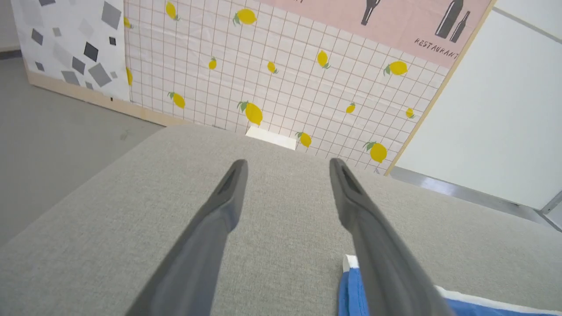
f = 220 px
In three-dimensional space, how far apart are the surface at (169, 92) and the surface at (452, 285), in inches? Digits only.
41.7
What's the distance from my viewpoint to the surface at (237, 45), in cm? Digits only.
80.9
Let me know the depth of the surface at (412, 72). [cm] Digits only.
79.0
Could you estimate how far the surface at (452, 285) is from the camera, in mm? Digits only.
258
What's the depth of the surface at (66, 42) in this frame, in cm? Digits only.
86.4
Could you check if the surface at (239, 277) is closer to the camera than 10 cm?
no
